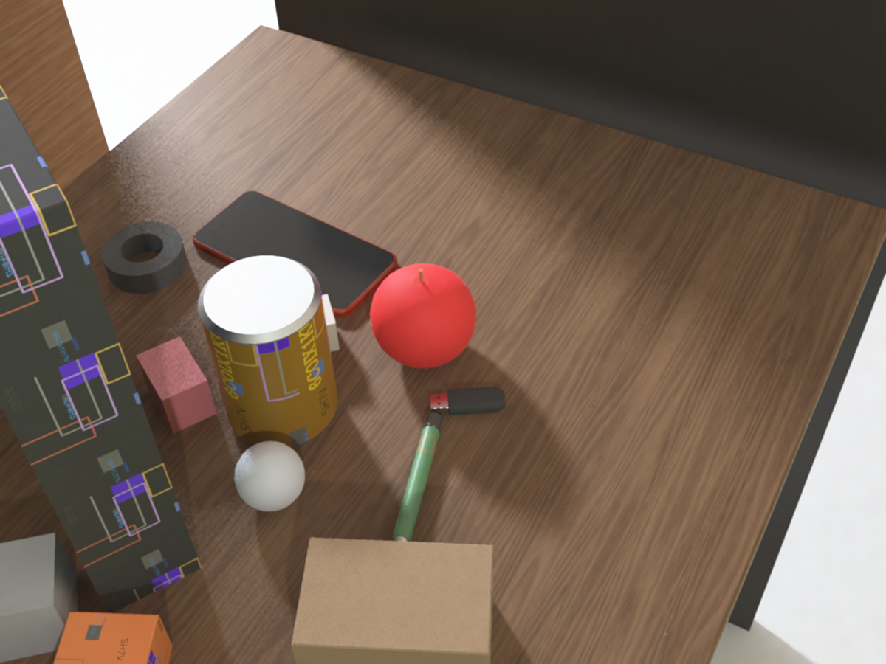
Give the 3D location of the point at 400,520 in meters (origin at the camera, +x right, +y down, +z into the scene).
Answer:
(-0.026, 0.114, 0.658)

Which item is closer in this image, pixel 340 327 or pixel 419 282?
pixel 419 282

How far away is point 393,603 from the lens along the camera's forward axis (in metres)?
0.565

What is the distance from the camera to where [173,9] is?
2509mm

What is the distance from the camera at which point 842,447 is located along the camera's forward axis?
1.620 m

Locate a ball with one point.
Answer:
(269,476)

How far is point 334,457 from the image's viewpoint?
2.312 ft

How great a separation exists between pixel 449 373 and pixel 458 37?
0.392 meters

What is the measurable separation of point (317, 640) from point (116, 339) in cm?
18.4

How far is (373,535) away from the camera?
664 millimetres

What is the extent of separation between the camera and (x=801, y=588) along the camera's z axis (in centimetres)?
146.4

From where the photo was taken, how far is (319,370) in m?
0.677

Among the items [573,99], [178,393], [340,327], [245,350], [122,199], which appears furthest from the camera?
[573,99]

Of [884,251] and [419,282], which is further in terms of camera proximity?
[884,251]

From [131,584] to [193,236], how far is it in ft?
1.018

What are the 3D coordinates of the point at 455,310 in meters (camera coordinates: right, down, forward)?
(0.008, -0.014, 0.714)

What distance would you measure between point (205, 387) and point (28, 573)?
165 mm

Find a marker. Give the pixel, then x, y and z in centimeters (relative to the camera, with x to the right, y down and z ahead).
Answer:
(418, 479), at (-1.5, 9.2, 67.8)

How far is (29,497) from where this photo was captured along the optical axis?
2.261ft
